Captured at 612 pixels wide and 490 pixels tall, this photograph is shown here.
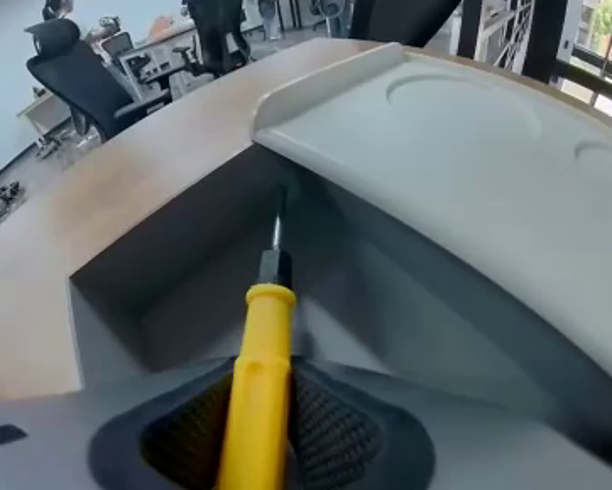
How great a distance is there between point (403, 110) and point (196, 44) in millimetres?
2357

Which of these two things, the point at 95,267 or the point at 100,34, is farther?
the point at 100,34

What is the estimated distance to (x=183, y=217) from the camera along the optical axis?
115 millimetres

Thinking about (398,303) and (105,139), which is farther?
(105,139)

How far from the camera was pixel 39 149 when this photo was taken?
2515mm

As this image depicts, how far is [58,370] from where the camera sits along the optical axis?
114 mm

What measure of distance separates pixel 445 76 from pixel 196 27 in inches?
88.83

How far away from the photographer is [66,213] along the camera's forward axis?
0.216 meters

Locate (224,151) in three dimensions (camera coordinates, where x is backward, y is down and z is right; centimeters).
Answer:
(-24.3, -9.7, -8.3)

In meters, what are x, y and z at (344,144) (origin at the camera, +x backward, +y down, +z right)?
(-0.100, -0.041, 0.016)

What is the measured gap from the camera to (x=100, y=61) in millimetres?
825

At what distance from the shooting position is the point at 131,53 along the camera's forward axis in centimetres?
165.8

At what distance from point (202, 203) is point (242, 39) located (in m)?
2.453

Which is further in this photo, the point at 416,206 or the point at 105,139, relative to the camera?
the point at 105,139

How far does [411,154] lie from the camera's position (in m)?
0.093

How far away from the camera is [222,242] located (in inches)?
5.53

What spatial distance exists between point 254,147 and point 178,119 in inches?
11.46

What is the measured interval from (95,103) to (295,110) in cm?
123.4

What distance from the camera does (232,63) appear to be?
6.100 ft

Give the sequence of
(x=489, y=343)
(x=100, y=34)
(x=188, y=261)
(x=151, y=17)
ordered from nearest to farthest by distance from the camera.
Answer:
(x=489, y=343) → (x=188, y=261) → (x=100, y=34) → (x=151, y=17)

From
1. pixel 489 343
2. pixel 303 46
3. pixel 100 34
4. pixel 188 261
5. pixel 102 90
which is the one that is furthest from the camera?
pixel 100 34

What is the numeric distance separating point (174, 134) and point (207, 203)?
242 millimetres

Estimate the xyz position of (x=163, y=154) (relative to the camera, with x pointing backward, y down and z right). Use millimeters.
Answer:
(-259, -107, -166)
